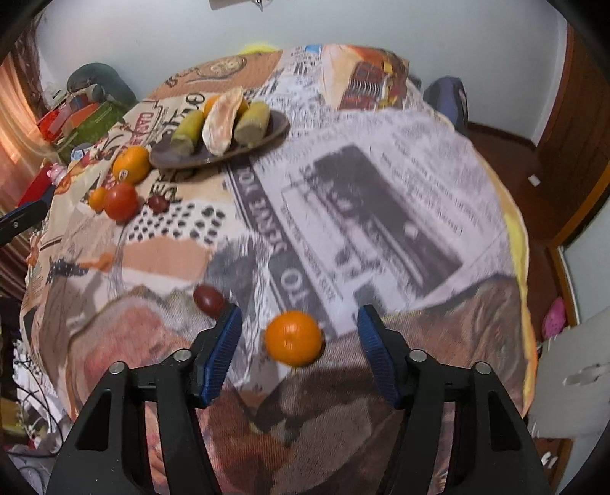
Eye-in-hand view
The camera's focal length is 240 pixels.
how far is the small mandarin at pixel <294, 338> from the newspaper-print cloth at pixel <381, 190> in real life
Answer: 6.0 in
What depth would a depth sensor at the camera report for point <311, 317>?
Answer: 5.5 in
What's the distance between the dark plate at pixel <280, 126> and point <298, 278>?
Answer: 7.8 in
What is the distance between the camera and the small mandarin at pixel <294, 338>?
Answer: 5.0 in
